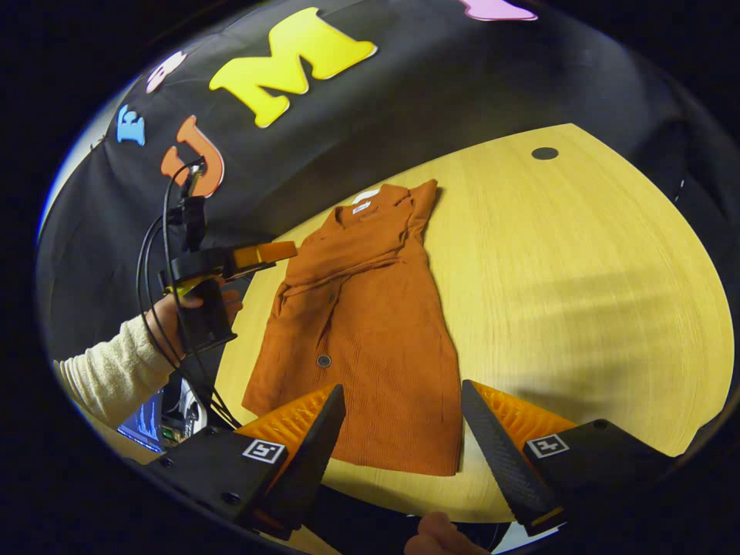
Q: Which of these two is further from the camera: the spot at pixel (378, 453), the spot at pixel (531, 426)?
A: The spot at pixel (378, 453)
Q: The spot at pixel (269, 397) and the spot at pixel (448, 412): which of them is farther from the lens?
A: The spot at pixel (269, 397)
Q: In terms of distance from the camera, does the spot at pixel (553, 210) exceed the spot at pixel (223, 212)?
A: Nope
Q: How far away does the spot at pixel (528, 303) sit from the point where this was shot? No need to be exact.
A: Around 229 millimeters
